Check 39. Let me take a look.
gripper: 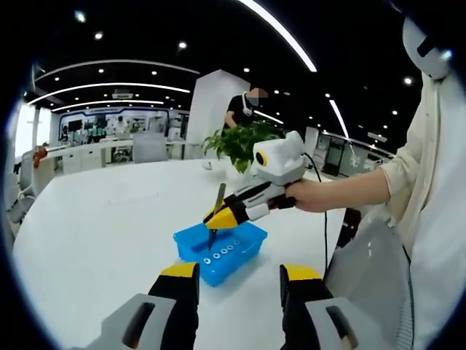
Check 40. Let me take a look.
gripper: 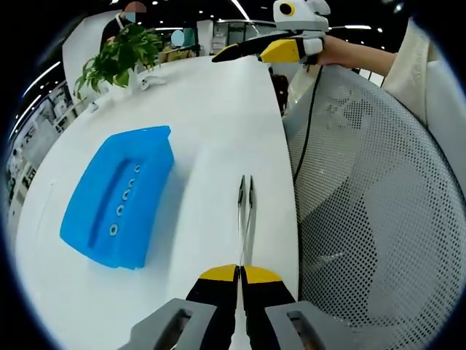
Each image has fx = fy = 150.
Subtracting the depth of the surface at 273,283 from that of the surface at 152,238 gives 6.2 cm.
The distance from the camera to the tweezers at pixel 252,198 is 17.4 cm.
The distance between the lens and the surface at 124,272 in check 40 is 11.3 cm.
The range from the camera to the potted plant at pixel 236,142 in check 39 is 71.1 cm.
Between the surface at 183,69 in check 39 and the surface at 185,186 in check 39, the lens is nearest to the surface at 185,186 in check 39.
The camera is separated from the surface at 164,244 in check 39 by 30.1 cm.
